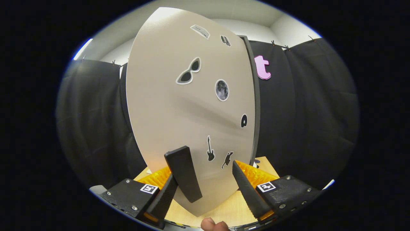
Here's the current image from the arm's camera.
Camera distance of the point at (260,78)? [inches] 27.8 in or so.
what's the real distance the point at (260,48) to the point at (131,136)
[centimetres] 148.5 cm or so.
